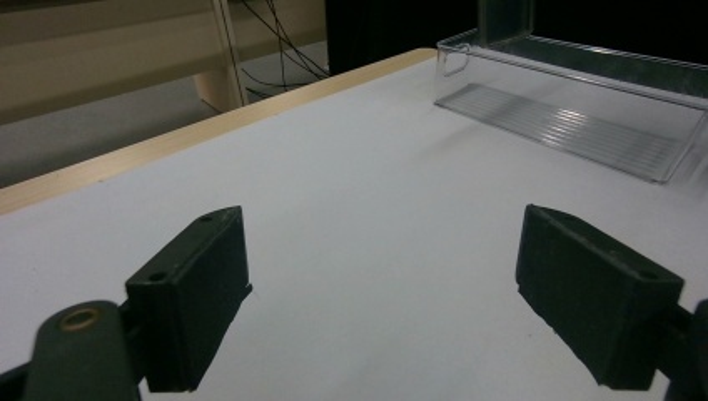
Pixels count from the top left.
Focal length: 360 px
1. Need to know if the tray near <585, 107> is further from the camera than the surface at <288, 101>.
Nope.
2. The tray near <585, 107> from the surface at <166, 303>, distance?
460 millimeters.
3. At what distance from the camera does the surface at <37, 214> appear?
309 millimeters.
